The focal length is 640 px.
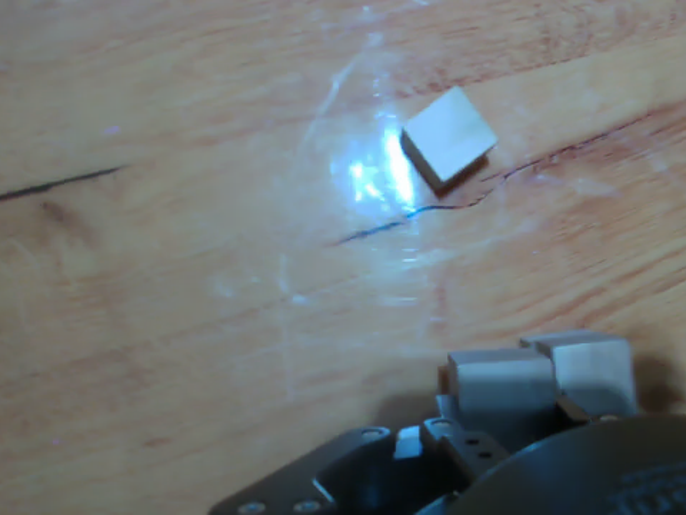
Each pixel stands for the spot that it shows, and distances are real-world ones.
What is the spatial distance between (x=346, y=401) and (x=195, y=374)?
7.1 centimetres

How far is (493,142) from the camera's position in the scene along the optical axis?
0.884 ft

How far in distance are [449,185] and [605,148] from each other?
7.5 cm

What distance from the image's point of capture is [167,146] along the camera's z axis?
310mm

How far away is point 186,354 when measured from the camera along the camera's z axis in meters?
0.31

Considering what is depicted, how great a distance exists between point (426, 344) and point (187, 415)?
0.12 meters

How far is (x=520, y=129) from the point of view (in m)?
0.30

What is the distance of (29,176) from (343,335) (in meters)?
0.16

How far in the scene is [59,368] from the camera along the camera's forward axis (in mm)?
310

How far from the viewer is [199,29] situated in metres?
0.31

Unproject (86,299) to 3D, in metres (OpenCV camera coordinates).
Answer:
(-0.118, 0.020, 0.311)

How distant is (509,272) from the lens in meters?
0.30

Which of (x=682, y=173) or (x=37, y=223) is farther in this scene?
(x=37, y=223)

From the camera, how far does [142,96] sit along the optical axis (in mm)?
311

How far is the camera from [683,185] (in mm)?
292

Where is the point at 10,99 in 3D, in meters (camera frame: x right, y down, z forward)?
(-0.154, -0.073, 0.315)

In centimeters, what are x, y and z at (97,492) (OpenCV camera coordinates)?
(-11.2, 10.8, 30.7)

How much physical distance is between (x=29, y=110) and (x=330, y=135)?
140 millimetres

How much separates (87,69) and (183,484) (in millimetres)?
197
